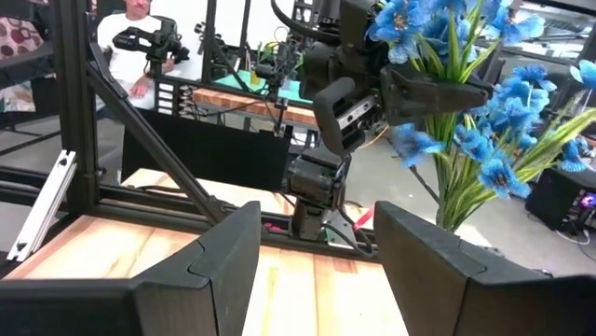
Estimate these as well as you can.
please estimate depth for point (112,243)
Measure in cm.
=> 43.1 centimetres.
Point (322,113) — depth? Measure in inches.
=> 9.7 inches.
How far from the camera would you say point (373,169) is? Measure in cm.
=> 331.0 centimetres.
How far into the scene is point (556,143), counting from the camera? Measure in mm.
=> 227 millimetres.
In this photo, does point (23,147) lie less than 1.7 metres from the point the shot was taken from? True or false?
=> False.
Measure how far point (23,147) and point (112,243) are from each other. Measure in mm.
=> 2526 millimetres.
